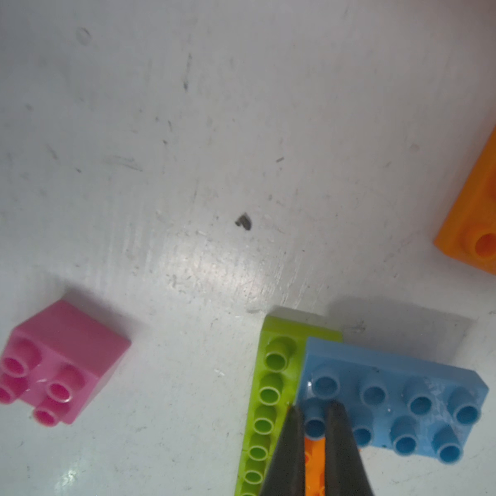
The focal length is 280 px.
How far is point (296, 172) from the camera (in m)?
0.089
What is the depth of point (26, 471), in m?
0.151
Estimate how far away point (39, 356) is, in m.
0.098
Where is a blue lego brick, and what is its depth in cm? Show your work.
Location: (411, 401)
Endpoints: (300, 386), (476, 422)
Size in pixels = √((476 - 300)² + (422 - 386)²) = 180 px
Physical size ≈ 6.0 cm
Depth = focal length · physical size / size in pixels = 280 · 6.0 / 180 = 9.3 cm
